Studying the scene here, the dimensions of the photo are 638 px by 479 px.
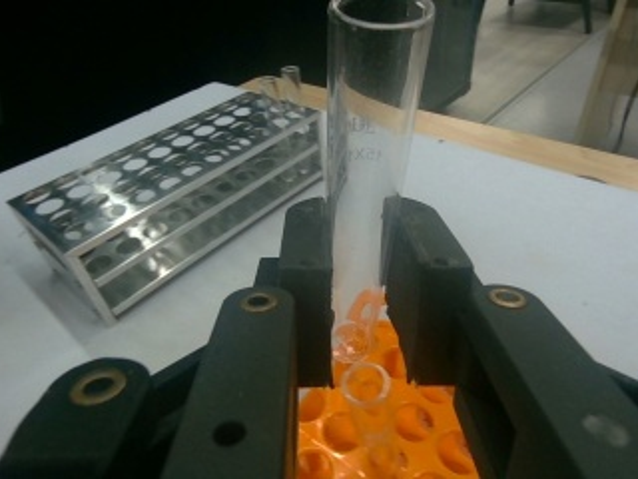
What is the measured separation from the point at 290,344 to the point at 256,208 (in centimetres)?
33.2

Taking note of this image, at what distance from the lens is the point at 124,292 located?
12.53 inches

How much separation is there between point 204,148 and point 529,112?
2.05 meters

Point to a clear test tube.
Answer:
(373,150)

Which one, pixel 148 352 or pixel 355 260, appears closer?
pixel 355 260

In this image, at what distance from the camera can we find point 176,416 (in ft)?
0.21

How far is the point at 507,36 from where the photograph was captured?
2.95 meters

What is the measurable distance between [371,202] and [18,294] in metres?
0.38

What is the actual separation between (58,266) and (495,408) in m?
0.33

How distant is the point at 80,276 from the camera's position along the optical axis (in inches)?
11.24

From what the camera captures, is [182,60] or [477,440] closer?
[477,440]

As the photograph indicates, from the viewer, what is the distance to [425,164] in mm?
450

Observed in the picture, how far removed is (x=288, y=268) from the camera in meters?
0.08

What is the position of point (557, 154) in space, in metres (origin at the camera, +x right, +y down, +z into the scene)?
(0.267, -0.095, 0.478)

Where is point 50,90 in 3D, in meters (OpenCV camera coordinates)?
(-0.521, -0.289, 0.846)

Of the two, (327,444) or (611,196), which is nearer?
(327,444)

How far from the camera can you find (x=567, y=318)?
0.28m

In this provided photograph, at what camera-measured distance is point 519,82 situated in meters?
2.31
